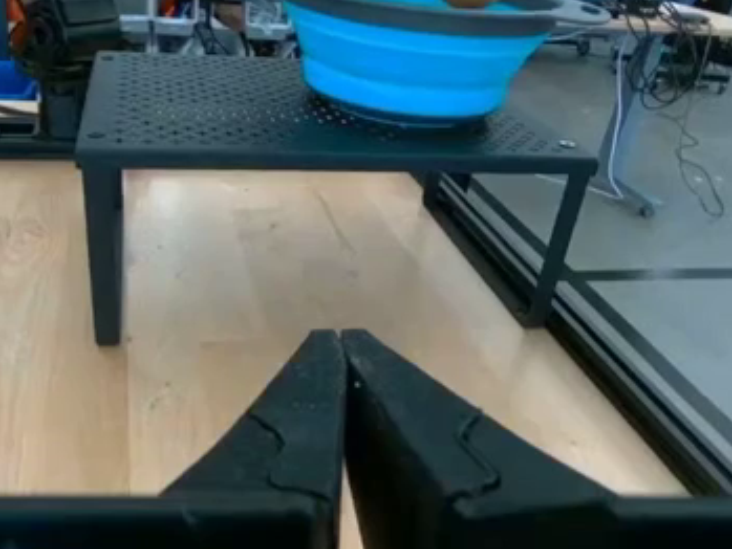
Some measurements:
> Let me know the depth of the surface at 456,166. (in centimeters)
Approximately 42.1 cm.
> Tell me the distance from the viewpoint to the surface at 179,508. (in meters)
Somewhere near 0.034 m.
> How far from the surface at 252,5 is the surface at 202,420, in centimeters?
Estimated: 205.4 cm.
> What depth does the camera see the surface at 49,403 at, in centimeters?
About 36.8 cm.
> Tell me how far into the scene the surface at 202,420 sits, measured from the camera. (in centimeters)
It's 38.0 cm away.
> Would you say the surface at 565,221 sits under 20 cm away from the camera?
Nope
